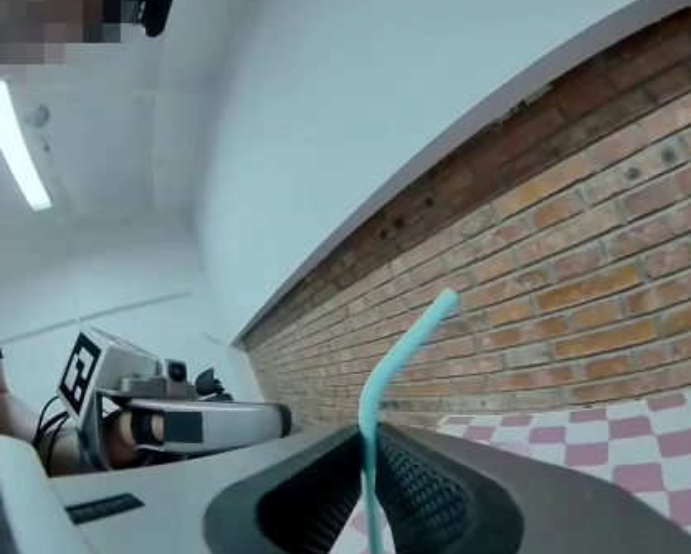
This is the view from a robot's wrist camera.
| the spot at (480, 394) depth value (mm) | 599 |
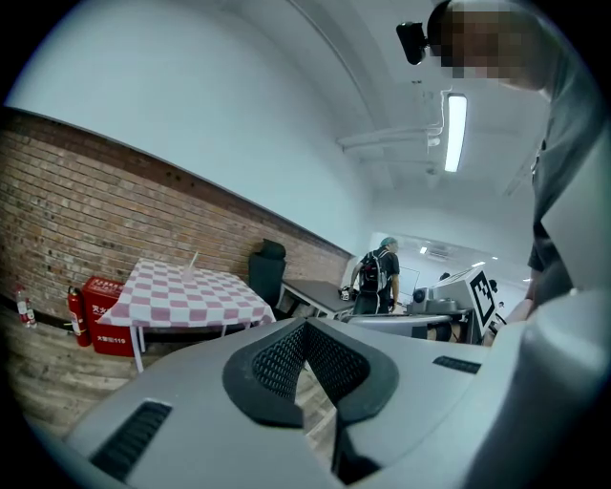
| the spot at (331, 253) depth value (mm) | 2503 |
